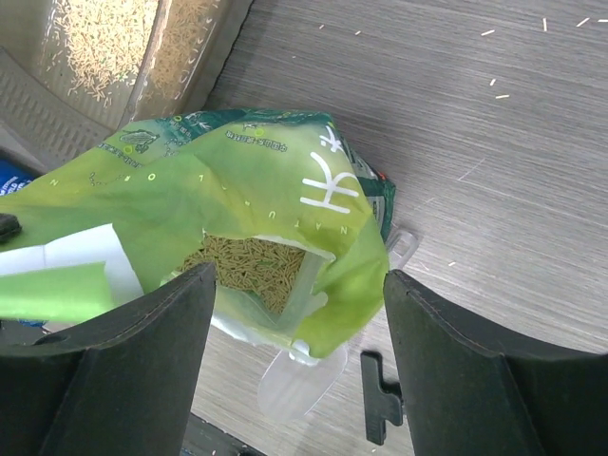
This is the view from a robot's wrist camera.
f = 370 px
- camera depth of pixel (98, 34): 0.40 m
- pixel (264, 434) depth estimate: 0.44 m
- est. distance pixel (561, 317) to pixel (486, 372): 0.32 m
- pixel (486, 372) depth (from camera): 0.07 m
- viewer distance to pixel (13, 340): 0.55 m
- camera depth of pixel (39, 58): 0.42 m
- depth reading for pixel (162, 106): 0.32 m
